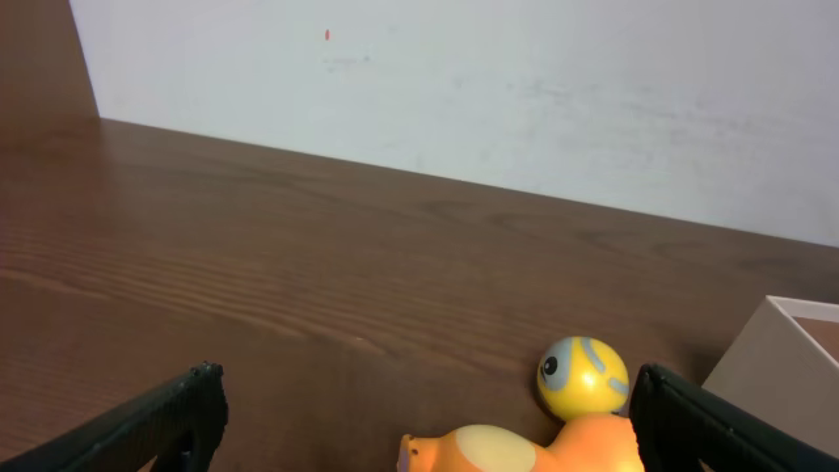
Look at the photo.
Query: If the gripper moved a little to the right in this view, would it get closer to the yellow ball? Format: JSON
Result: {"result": "yes"}
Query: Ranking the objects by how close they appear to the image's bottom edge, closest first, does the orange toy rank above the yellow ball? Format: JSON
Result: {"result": "yes"}
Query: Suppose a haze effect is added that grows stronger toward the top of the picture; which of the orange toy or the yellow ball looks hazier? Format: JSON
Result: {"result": "the yellow ball"}
